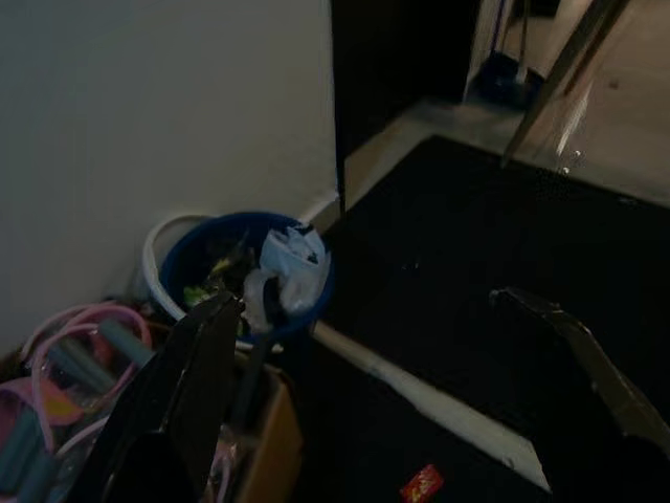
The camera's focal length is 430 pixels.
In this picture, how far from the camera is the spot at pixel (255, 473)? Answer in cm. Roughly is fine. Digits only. 52
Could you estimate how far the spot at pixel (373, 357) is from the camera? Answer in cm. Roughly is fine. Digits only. 97
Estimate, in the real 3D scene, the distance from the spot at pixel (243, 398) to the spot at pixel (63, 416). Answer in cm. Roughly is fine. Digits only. 21
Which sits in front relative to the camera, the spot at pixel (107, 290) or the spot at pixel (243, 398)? spot at pixel (243, 398)
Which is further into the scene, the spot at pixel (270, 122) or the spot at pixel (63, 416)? spot at pixel (270, 122)
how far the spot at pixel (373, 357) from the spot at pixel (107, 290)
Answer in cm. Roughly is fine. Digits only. 56
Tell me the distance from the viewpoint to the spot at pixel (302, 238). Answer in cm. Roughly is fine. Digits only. 82
